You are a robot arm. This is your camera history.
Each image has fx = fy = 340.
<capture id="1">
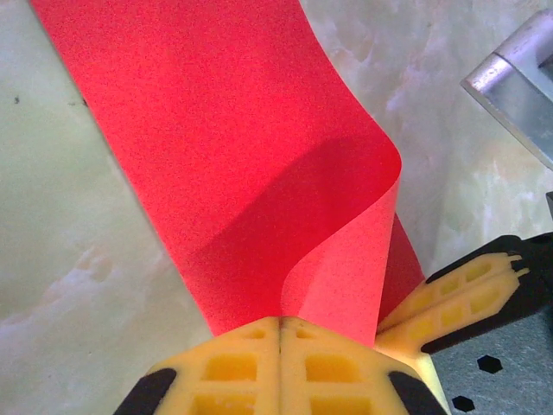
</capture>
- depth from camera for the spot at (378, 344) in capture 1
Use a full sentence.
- By my estimate, the spot at (378, 344) in capture 1 is 128 mm from the camera.
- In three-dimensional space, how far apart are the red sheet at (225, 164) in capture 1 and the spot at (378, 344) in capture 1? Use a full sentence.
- Measured point to point, the red sheet at (225, 164) in capture 1 and the spot at (378, 344) in capture 1 are 88 mm apart.
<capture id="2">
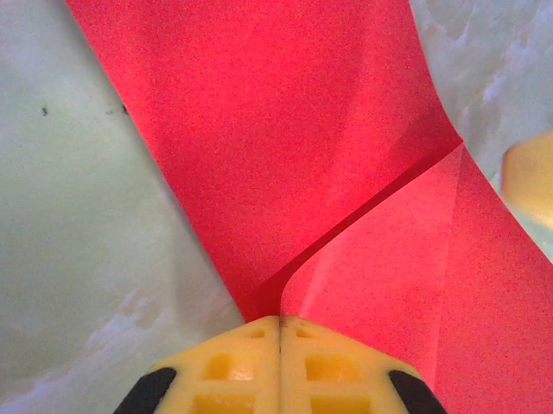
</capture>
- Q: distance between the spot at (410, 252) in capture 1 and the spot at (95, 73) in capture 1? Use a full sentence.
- A straight line from the spot at (410, 252) in capture 1 to the spot at (95, 73) in capture 1 would be 144 mm long.
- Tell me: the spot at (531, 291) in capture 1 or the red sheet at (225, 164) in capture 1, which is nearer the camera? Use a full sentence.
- Of the spot at (531, 291) in capture 1 and the red sheet at (225, 164) in capture 1, the one in front from the camera's view is the spot at (531, 291) in capture 1.
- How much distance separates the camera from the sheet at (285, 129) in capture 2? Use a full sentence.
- The estimated depth of the sheet at (285, 129) in capture 2 from the camera is 98 mm.
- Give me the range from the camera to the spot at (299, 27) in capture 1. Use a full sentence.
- From where the picture was taken, the spot at (299, 27) in capture 1 is about 143 mm away.
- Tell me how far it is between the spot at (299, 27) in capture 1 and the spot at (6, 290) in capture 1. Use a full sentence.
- The spot at (6, 290) in capture 1 lies at a distance from the spot at (299, 27) in capture 1 of about 139 mm.
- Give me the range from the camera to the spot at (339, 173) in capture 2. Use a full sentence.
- The camera is separated from the spot at (339, 173) in capture 2 by 104 mm.
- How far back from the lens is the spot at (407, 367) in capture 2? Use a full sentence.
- The range from the camera to the spot at (407, 367) in capture 2 is 65 mm.
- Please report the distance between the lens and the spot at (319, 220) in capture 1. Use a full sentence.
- The camera sees the spot at (319, 220) in capture 1 at a depth of 134 mm.
